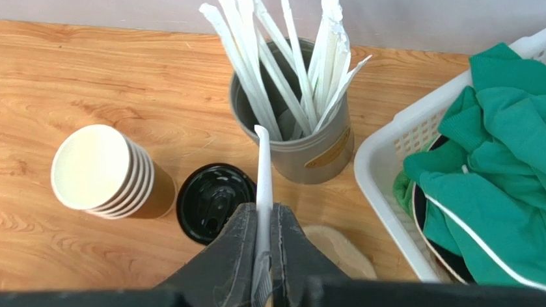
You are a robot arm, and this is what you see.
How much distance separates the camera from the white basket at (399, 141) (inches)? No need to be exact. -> 16 inches.
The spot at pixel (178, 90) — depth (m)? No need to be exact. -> 0.59 meters.
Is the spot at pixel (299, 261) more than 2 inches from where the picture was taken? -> Yes.
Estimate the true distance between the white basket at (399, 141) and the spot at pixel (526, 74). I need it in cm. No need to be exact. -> 12 centimeters.
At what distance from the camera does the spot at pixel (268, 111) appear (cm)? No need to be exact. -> 43 centimeters.
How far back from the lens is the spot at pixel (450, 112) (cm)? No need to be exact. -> 38 centimeters.
